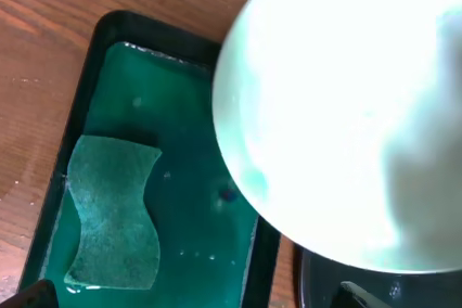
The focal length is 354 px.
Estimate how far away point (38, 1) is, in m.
0.30
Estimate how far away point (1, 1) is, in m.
0.29
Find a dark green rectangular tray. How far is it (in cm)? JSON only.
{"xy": [68, 143], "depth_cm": 29.0}
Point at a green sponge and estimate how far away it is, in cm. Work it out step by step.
Location: (114, 215)
Opposite edges: (111, 288), (116, 139)
Size in pixels = sqrt((116 - 111)**2 + (288 - 139)**2) = 149 px
Real size ~ 12.1 cm
Depth = focal length * real size / size in pixels = 354 * 12.1 / 149 = 28.7 cm
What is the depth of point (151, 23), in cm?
30.7
